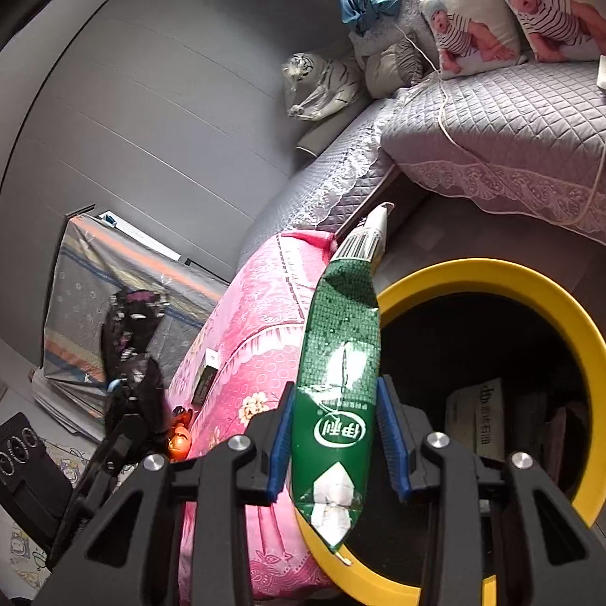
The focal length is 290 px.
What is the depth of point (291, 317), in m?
0.456
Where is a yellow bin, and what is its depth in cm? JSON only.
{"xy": [492, 276], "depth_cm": 18.5}
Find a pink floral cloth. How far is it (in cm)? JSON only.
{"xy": [254, 327], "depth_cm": 44.9}
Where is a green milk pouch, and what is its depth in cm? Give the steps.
Position in the image: (340, 358)
Edge pixels: (298, 371), (376, 379)
Size in pixels = sqrt((376 - 298)^2 + (379 - 371)^2) = 78 px
Actual size ≈ 3.2 cm
Depth = focal length * actual size / size in pixels = 290 * 3.2 / 78 = 11.9 cm
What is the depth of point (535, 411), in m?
0.263
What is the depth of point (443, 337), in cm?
27.3
